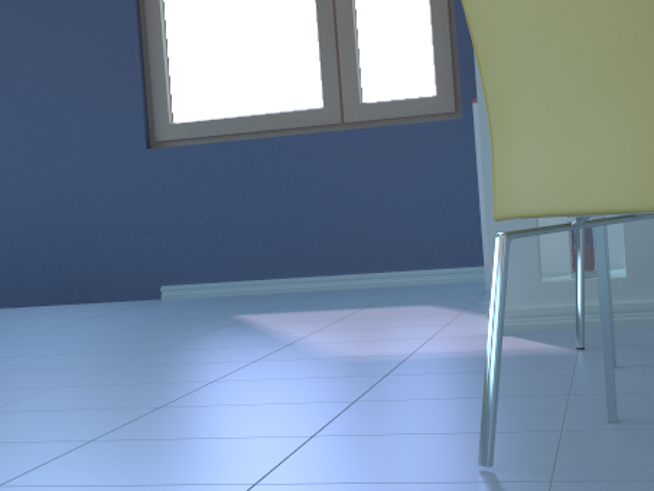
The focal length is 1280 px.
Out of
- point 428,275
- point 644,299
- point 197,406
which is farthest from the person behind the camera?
point 428,275

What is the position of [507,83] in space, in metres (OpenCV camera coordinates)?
(0.23, -0.21, 1.68)

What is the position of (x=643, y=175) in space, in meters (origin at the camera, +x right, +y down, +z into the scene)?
(0.36, -0.08, 1.50)

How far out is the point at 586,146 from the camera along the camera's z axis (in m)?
1.56

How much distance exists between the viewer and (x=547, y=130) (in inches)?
63.9

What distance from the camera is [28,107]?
6107mm

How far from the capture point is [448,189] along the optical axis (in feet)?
18.7

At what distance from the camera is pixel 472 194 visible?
568cm

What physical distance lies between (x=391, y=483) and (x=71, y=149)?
15.2 feet

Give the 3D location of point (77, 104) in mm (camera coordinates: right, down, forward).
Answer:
(-1195, -675, 6053)

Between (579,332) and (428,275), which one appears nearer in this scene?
(579,332)

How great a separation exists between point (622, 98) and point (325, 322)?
269 centimetres

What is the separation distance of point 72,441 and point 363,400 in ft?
1.86

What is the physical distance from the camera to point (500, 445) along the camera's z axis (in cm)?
191

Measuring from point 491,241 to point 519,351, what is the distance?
0.51m

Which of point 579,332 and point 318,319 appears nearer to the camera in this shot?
point 579,332

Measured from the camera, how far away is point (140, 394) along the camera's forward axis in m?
2.70

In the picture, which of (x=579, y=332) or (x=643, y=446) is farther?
(x=579, y=332)

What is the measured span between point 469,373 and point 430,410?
0.47 m

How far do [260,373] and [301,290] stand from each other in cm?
291

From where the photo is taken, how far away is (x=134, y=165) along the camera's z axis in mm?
6002

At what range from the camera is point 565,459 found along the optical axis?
178 centimetres

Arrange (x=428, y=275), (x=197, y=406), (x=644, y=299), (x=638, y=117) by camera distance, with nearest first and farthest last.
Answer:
1. (x=638, y=117)
2. (x=197, y=406)
3. (x=644, y=299)
4. (x=428, y=275)
